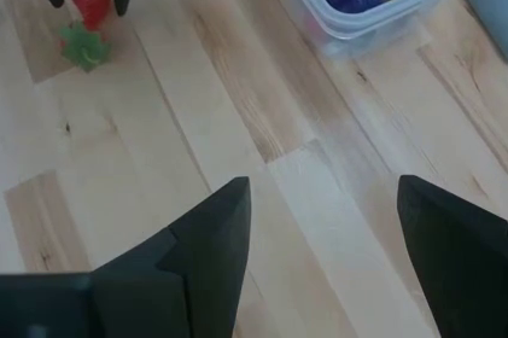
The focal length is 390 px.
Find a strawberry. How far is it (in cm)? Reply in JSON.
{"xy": [85, 46], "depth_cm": 29.6}
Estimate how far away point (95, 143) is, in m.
0.295
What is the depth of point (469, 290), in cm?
7.2
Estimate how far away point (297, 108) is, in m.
0.308
